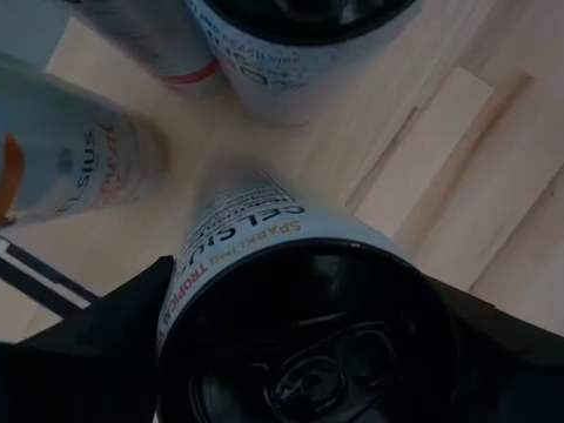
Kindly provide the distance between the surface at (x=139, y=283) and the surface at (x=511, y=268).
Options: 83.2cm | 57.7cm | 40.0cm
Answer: 40.0cm
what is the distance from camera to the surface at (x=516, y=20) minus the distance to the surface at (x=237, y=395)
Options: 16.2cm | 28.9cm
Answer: 28.9cm
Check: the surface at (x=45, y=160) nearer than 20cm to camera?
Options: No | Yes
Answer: Yes
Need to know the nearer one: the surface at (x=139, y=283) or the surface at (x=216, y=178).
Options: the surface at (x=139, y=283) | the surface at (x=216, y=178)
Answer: the surface at (x=139, y=283)
